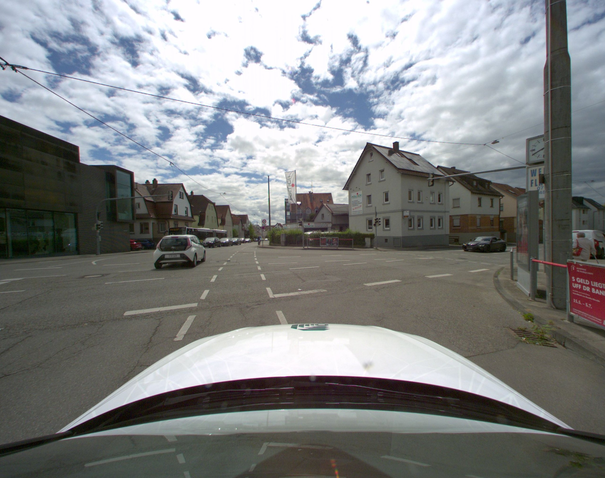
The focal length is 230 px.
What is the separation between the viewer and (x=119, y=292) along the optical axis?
584 centimetres

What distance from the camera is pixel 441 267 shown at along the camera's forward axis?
422 inches

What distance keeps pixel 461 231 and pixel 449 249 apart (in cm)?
1379

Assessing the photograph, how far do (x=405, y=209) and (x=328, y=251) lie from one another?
11.5 metres

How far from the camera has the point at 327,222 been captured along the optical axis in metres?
36.9

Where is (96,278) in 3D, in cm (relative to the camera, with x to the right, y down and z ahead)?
(-669, 128, 760)

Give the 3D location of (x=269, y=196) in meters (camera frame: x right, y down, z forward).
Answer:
(-5.26, -6.76, 37.35)

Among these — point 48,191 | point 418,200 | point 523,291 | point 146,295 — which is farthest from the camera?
point 418,200

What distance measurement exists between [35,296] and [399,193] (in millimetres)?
27017

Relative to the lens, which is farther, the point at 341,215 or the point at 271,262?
the point at 341,215

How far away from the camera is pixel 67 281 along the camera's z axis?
7023mm

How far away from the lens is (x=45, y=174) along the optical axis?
18709 mm

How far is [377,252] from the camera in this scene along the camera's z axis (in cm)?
1843

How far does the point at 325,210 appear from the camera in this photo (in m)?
38.6

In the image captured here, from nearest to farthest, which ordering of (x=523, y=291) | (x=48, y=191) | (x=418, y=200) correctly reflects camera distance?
(x=523, y=291), (x=48, y=191), (x=418, y=200)

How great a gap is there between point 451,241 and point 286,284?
3639 centimetres

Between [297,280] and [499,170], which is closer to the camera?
[297,280]

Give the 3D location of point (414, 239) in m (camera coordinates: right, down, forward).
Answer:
(12.98, 0.08, 26.21)

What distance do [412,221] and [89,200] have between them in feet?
112

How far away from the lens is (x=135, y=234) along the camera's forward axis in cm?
3523

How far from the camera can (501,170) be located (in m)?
13.2

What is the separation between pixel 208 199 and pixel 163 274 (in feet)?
169

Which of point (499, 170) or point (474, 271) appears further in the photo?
point (499, 170)
